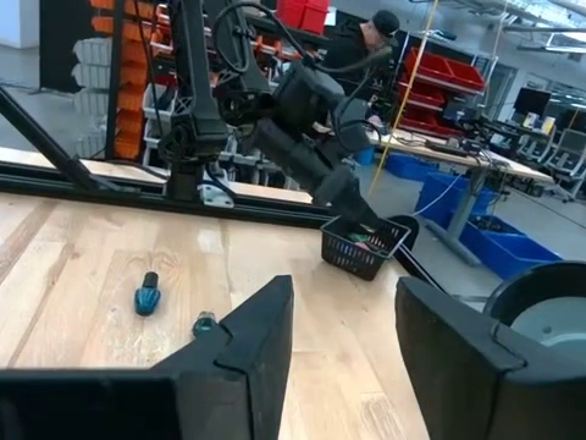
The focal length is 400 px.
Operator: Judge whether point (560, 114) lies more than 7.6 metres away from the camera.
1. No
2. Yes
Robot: 1
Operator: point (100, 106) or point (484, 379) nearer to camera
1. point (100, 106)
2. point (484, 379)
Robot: 2
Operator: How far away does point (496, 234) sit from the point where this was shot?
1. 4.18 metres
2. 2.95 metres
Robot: 2
